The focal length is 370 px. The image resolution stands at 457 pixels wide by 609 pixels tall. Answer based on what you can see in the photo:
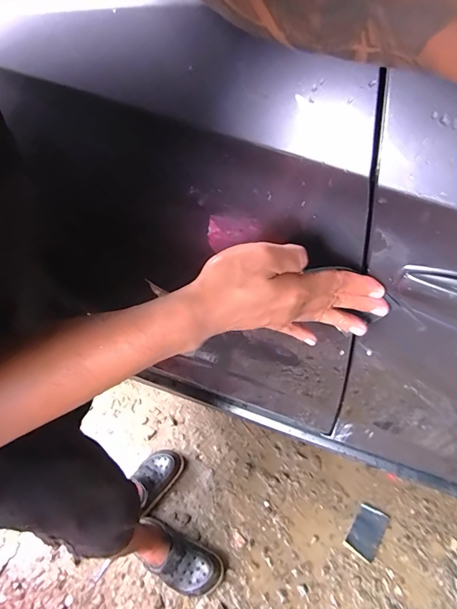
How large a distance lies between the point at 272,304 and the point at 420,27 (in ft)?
0.613

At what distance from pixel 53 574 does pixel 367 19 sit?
1219 mm

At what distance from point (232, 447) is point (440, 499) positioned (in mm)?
532

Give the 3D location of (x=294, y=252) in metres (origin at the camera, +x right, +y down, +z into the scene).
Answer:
(0.053, -0.041, 0.296)

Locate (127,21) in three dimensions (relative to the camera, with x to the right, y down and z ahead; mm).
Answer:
(-81, -226, 298)

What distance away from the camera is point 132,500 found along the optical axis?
55.1 centimetres

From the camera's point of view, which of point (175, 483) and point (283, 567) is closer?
point (283, 567)

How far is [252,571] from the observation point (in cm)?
88.0

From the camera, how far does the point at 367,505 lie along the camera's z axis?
0.924 meters

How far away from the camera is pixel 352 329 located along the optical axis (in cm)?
35.1

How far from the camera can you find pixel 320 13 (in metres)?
0.201

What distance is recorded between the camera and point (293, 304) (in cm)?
30.6

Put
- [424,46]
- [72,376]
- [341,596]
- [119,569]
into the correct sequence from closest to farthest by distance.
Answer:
[424,46] < [72,376] < [341,596] < [119,569]

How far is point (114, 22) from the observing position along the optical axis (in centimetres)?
30.0

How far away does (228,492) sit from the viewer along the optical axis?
39.04 inches

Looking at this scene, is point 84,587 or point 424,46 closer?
point 424,46

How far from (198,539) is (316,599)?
299 millimetres

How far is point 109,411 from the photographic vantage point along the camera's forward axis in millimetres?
1165

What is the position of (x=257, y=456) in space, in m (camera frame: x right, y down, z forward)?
(0.080, 0.422, 1.031)

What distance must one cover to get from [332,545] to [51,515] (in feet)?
2.304

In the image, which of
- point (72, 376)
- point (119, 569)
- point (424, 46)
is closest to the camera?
point (424, 46)

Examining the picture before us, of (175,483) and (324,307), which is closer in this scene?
(324,307)

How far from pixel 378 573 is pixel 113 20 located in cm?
108.9
